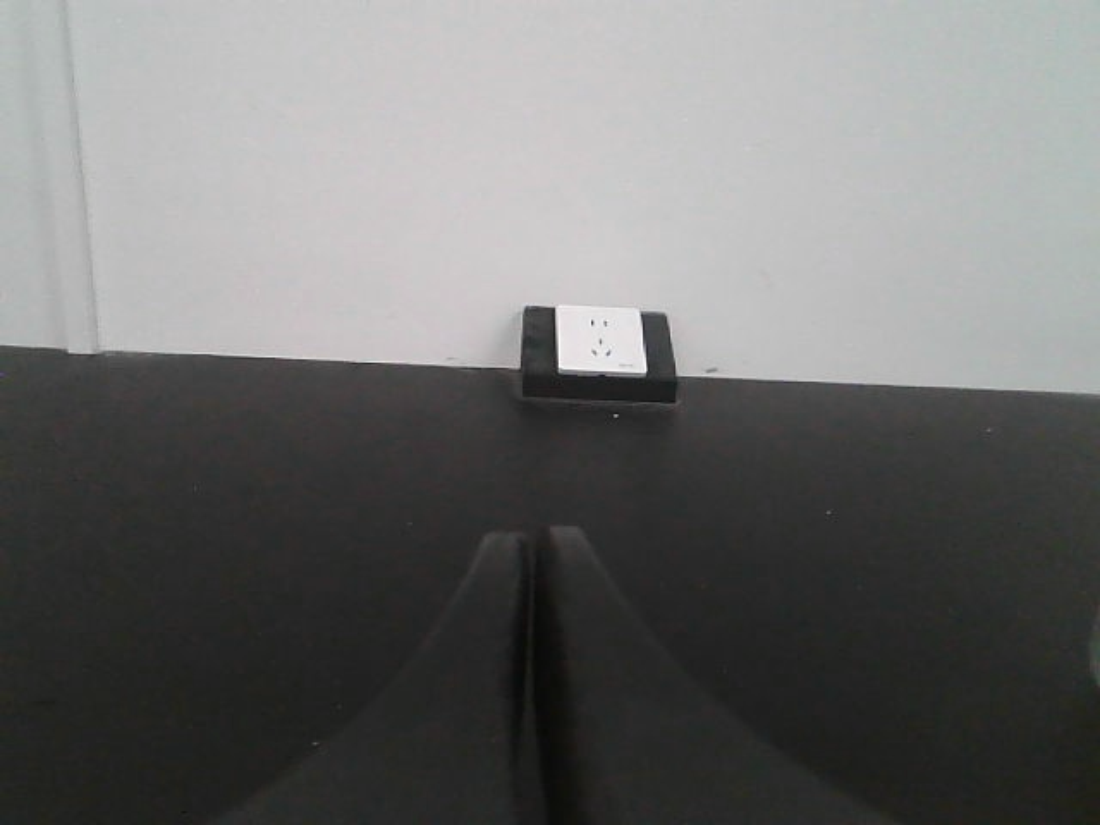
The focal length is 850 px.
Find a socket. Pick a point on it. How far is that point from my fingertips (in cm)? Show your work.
Where the fingertips would meet: pixel (534, 585), depth ≈ 12.0 cm
Socket: pixel (602, 339), depth ≈ 81.5 cm
Forward = object depth − fingertip depth = 81.5 − 12.0 = 69.5 cm
Right of the fingertips ≈ 6.7 cm
Down from the fingertips ≈ -6.3 cm
Straight-line distance = √(forward² + right² + down²) = √(69.5² + 6.7² + (-6.3)²) = 70.1 cm
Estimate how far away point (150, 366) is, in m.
0.805
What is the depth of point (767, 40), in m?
0.783
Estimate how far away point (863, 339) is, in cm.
89.1
